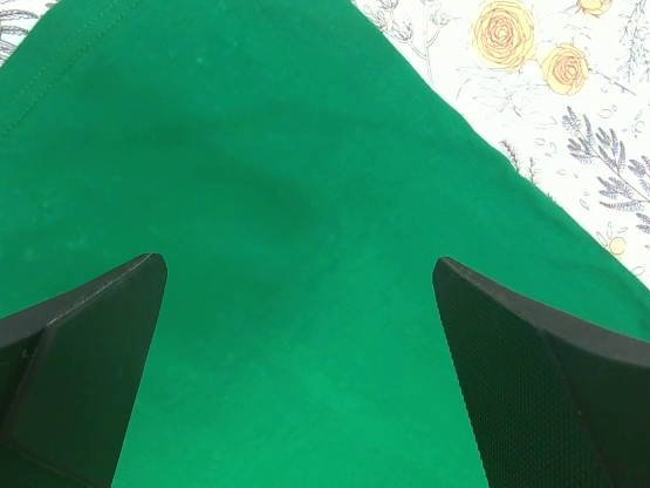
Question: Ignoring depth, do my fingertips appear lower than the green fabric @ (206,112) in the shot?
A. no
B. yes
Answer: B

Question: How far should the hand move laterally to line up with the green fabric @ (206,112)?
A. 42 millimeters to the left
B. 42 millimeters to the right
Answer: A

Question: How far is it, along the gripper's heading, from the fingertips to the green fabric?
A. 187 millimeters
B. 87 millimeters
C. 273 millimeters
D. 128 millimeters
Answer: B

